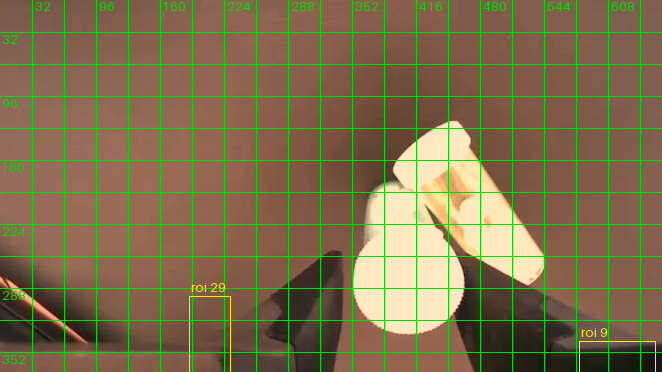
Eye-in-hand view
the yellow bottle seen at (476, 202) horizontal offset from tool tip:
0.030 m right
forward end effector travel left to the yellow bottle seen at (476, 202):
0.022 m
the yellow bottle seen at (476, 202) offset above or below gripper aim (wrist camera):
0.014 m up
